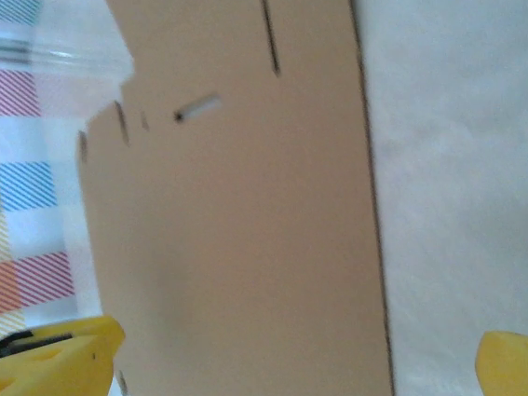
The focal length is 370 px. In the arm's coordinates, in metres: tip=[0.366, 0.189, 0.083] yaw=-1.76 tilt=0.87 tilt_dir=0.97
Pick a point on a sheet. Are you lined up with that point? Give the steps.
Sheet: at (245, 249)
Where the gripper would land, going straight down: (426, 286)
Error right in the image ≈ -0.118 m
Error up in the image ≈ -0.006 m (measured parallel to the ground, though from here the point appears above the landing spot)
Image right, in the arm's axes = (cos(yaw), sin(yaw)) = (cos(-1.76), sin(-1.76)) = (-0.188, -0.982)
Image up, in the arm's axes = (-sin(yaw), cos(yaw)) = (0.982, -0.188)
Move = error right × image right + error up × image up = -0.118 × (-0.188, -0.982) + (-0.006) × (0.982, -0.188) = (0.016, 0.117) m
Goal = tip + move = (0.366, 0.189) + (0.016, 0.117) = (0.382, 0.306) m
Distance to move = √(0.016² + 0.117²) = 0.118 m
Lined up (within 0.02 m)? 0.118 ≥ 0.02, so no
